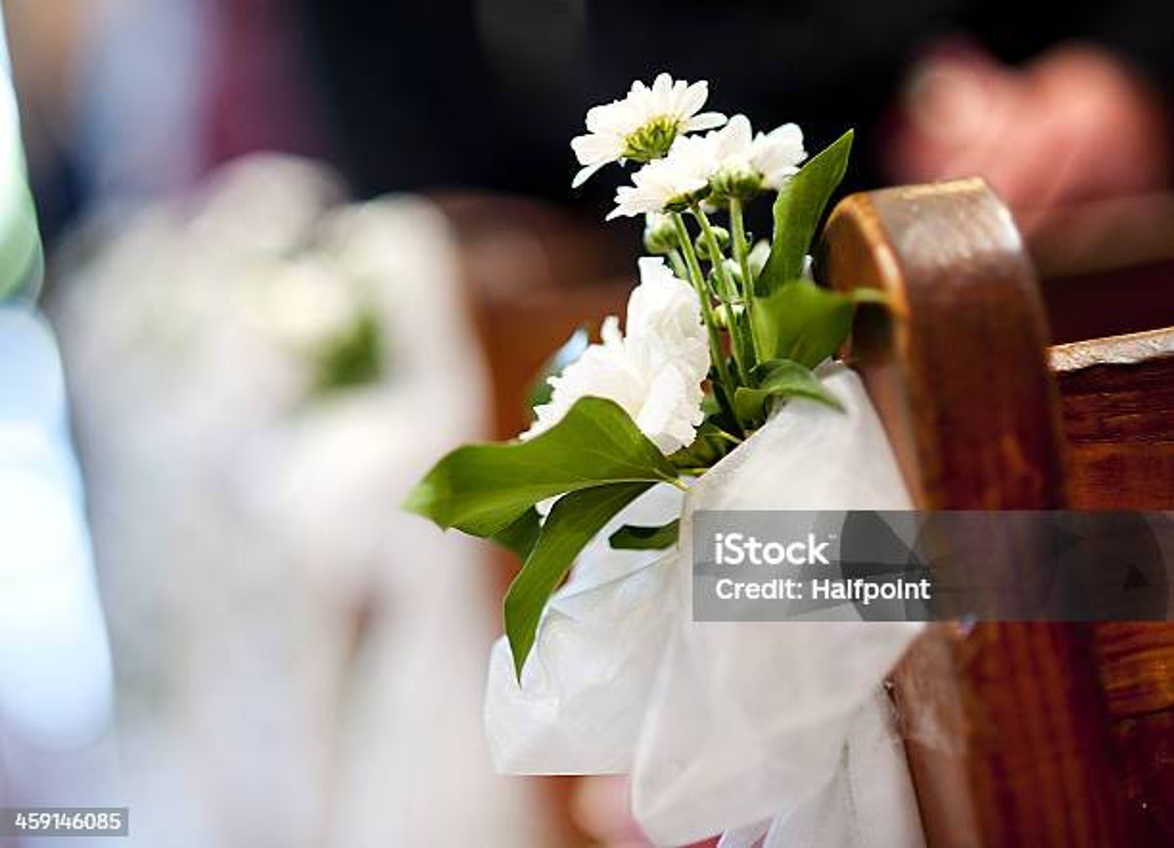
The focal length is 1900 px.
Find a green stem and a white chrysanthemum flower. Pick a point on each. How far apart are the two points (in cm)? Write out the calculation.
Green stem: pixel (708, 319), depth ≈ 71.2 cm
White chrysanthemum flower: pixel (643, 363), depth ≈ 70.2 cm
Offset across the image ≈ 3.0 cm
Depth offset = 71.2 - 70.2 = 1.0 cm
Straight-line distance = √(offset across the image² + depth offset²) = √(3.0² + 1.0²) = 3.2 cm
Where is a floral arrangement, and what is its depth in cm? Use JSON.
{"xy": [664, 350], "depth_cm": 69.7}
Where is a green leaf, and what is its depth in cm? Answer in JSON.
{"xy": [538, 469], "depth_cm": 68.8}
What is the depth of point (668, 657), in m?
0.69
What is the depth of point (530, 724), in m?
0.73
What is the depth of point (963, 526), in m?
0.62
